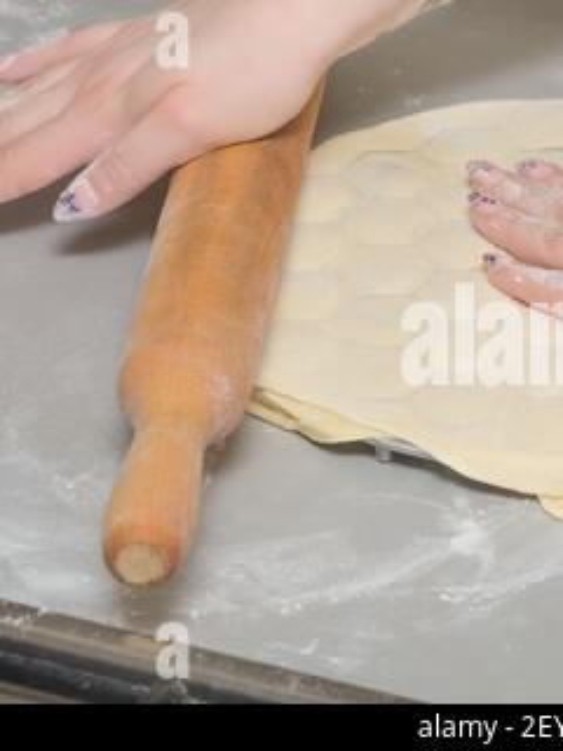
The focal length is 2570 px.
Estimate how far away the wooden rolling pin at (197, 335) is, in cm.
99.7
